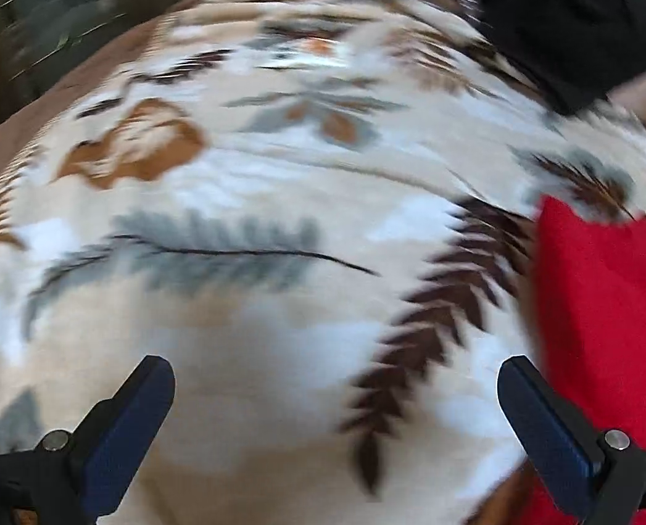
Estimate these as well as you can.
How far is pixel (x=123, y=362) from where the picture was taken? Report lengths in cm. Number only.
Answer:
17.8
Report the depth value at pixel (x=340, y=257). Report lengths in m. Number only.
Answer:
0.230
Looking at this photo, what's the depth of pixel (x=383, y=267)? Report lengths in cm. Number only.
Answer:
22.5
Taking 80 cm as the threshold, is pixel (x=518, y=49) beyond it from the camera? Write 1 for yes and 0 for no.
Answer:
0
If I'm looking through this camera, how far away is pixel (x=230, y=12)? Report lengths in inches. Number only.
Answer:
17.6
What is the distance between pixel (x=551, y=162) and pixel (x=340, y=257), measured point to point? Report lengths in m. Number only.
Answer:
0.228
